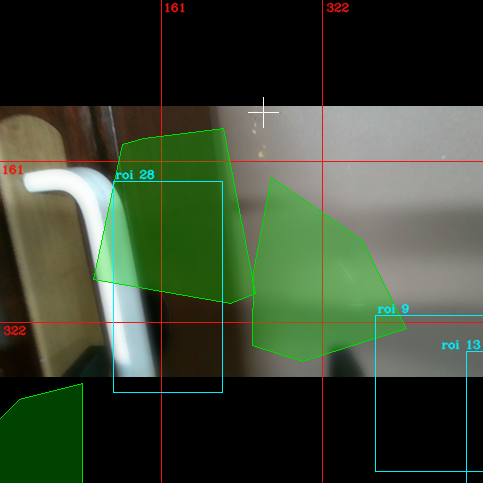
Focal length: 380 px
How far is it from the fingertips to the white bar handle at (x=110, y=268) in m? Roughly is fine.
0.07 m
